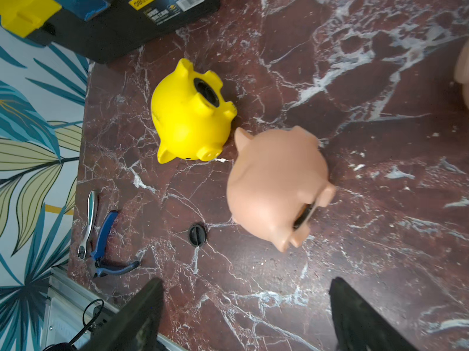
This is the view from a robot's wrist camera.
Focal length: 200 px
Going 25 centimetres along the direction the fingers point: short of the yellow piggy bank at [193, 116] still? no
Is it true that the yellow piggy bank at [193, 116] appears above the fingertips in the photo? yes
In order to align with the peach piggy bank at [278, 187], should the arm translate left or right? right
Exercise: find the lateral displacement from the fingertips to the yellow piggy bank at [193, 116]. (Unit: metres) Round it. left 0.06
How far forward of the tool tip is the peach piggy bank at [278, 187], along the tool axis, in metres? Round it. 0.10
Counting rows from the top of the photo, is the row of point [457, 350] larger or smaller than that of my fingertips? larger
